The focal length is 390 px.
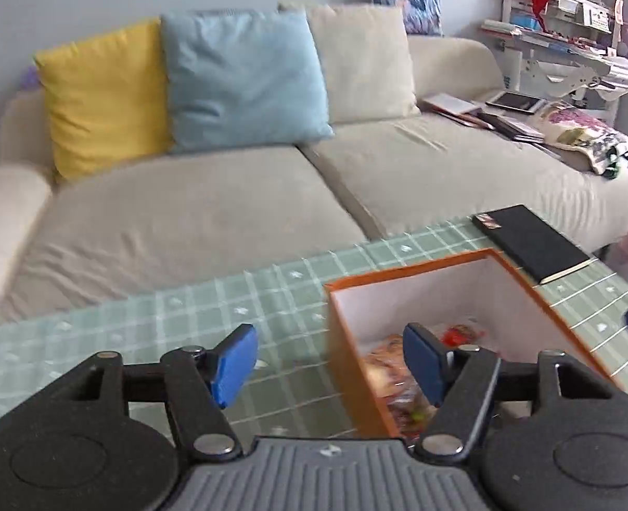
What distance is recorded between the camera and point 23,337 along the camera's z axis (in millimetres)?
483

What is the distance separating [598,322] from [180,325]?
2.020 ft

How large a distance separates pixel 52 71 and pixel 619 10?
8.207ft

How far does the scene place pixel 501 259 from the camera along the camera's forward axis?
1.390 feet

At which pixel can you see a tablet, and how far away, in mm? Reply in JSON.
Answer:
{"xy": [515, 102], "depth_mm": 1217}

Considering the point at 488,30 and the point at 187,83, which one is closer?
the point at 187,83

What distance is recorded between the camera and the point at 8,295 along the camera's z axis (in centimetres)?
57.9

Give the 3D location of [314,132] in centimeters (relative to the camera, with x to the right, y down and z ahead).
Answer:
(-0.1, -33.2, 101.5)

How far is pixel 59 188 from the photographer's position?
0.95 metres

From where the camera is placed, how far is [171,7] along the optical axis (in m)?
1.08

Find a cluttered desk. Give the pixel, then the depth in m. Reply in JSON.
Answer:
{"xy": [583, 48], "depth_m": 0.990}

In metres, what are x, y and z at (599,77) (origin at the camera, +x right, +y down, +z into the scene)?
(1.100, -0.676, 1.078)

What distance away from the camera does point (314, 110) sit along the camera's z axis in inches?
39.75

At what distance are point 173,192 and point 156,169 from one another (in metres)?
0.17

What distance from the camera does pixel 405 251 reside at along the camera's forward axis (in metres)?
0.64

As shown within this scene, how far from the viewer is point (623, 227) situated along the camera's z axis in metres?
1.00

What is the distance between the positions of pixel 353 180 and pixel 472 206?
0.27 meters

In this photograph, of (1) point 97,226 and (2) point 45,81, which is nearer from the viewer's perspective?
(1) point 97,226
